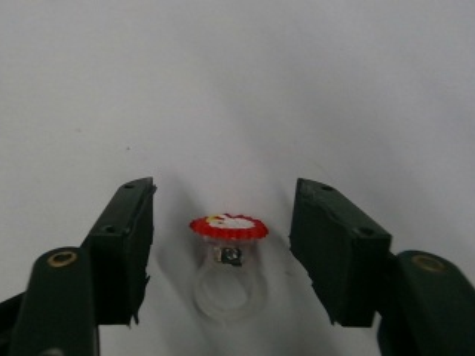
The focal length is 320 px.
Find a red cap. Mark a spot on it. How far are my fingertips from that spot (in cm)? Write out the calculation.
Where the fingertips would meet: pixel (216, 196), depth: about 11.2 cm
Red cap: pixel (224, 226), depth: about 9.8 cm
Ahead = object depth - fingertip depth = 9.8 - 11.2 = -1.4 cm
Right of the fingertips: about 0.1 cm
Down from the fingertips: about 0.8 cm
Distance = sqrt(ahead^2 + right^2 + down^2) = sqrt((-1.4)^2 + 0.1^2 + 0.8^2) = 1.6 cm
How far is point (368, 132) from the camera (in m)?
0.115
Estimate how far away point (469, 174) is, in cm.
10.7
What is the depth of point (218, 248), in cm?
10.0
